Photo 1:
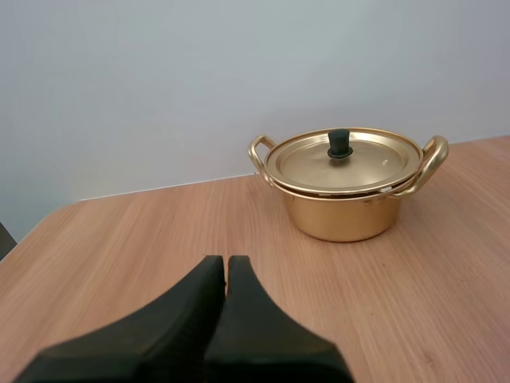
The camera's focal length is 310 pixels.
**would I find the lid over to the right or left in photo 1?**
Right

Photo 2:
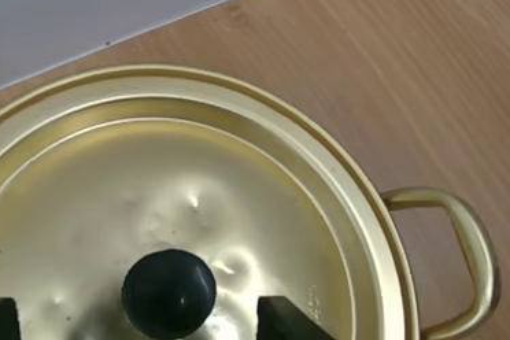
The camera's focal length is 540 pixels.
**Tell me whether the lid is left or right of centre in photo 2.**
Left

